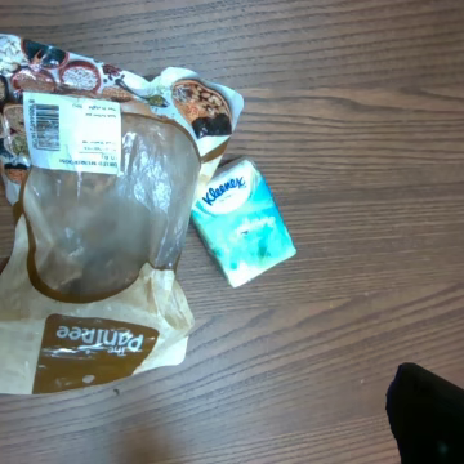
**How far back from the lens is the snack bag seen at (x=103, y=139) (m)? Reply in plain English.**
Depth: 0.220 m.

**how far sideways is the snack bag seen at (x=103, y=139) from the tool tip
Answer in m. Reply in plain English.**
Maybe 0.044 m to the left.

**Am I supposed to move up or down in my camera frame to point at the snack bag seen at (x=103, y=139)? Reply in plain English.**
Should be up.

